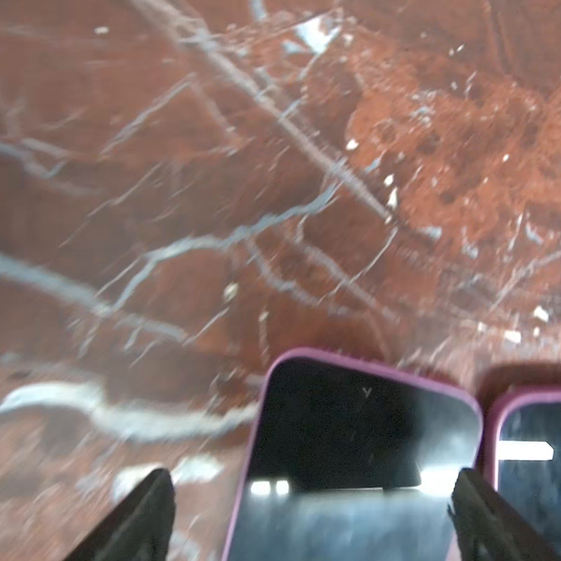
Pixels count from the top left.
### Could you tell me the side and height adjustment to line the gripper up with the magenta case near (x=302, y=352), in centimetres? Roughly is fine.
0 cm left and 2 cm up

### How far does the camera sit from the magenta case near (x=302, y=352), in centimetres? Roughly is fine.
12 cm

